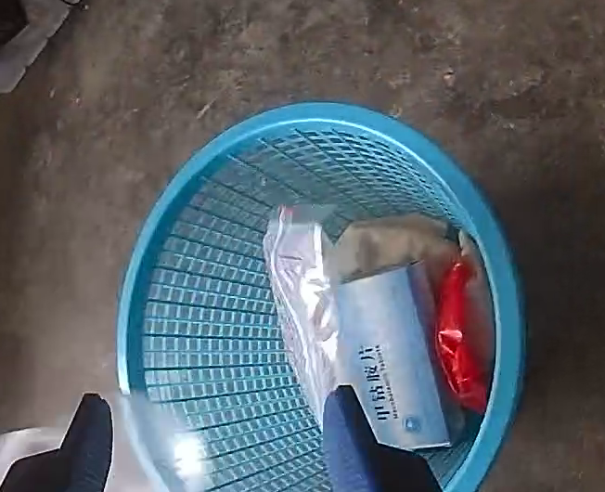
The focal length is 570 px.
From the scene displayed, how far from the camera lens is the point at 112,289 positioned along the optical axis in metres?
0.73

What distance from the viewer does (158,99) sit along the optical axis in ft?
2.40

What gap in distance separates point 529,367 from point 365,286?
15.6 centimetres

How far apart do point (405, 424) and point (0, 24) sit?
82.9cm

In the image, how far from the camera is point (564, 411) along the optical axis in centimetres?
40.8

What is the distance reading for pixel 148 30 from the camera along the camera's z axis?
768 millimetres

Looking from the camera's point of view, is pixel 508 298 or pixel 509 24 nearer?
pixel 508 298

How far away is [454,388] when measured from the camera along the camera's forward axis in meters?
0.38

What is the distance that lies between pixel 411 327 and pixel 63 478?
1.090 ft

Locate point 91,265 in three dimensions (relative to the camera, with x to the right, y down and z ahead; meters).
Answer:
(-0.294, 0.027, 0.761)

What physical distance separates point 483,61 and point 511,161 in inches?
3.91

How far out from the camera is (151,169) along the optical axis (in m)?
0.72

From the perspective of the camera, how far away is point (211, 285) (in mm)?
410

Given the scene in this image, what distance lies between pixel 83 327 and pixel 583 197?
25.51 inches

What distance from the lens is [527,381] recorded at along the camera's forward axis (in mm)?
430

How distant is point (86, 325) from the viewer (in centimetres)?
74.9

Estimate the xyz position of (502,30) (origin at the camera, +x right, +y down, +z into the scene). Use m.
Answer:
(0.190, -0.197, 0.480)

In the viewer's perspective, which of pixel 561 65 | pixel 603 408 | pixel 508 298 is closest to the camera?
pixel 508 298

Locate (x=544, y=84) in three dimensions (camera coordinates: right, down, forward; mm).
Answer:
(214, -139, 454)

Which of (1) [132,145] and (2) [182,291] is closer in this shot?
(2) [182,291]

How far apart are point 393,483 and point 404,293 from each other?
1.023 ft

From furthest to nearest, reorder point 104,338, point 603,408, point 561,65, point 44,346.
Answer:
1. point 44,346
2. point 104,338
3. point 561,65
4. point 603,408

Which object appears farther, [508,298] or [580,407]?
[580,407]
